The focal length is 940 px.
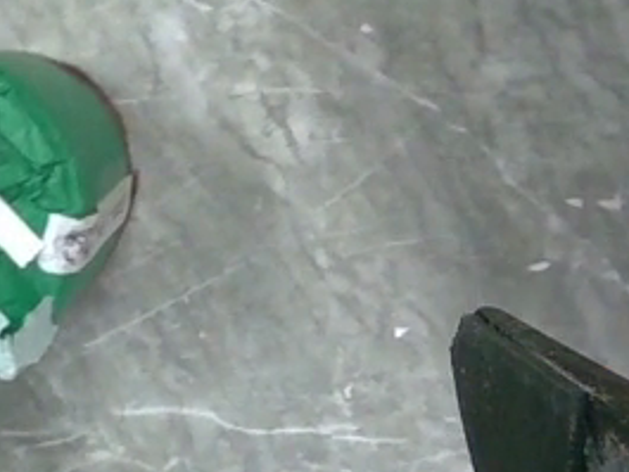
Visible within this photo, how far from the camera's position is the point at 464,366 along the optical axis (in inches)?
5.94

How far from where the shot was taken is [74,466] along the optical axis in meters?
0.428

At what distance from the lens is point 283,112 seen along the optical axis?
1.320 feet

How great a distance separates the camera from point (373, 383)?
1.405 ft

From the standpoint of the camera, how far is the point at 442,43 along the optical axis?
401 millimetres

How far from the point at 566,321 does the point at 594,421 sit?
0.335 m

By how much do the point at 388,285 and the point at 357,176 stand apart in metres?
0.051

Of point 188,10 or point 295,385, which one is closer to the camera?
point 188,10

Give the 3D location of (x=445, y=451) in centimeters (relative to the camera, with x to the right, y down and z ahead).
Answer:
(5.9, 9.8, 43.7)

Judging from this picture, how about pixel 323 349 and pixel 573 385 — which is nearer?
pixel 573 385

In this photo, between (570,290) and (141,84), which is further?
(570,290)

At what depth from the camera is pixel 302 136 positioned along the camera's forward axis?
0.405 m

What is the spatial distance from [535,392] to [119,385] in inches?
12.86

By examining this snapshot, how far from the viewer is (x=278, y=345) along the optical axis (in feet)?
1.386

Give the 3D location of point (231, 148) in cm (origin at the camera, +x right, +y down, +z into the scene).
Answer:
(-3.6, -3.8, 40.4)

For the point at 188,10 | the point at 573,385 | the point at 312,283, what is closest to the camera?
the point at 573,385

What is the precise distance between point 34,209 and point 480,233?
0.208 meters

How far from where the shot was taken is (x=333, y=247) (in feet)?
1.362

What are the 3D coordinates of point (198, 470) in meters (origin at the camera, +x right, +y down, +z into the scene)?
(-0.054, 0.109, 0.432)

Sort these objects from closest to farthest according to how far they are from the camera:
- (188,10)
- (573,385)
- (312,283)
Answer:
(573,385) → (188,10) → (312,283)

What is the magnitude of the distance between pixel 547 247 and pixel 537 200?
22mm

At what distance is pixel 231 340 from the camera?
0.421 m

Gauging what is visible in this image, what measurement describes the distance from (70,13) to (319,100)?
113 millimetres
